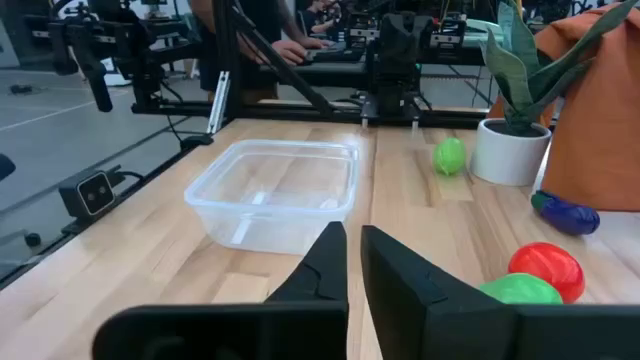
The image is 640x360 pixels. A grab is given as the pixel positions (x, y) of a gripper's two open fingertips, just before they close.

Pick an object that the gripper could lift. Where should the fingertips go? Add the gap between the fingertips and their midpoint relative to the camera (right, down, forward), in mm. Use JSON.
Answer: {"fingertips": [[522, 202], [600, 238]], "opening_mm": 88, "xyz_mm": [286, 42, 385]}

